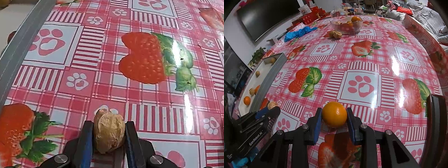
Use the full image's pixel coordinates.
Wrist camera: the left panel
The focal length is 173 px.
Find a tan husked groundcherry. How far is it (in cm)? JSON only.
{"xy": [109, 133], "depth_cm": 10.4}
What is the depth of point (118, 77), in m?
0.160
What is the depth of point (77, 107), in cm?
14.0
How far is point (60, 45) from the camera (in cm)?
17.9
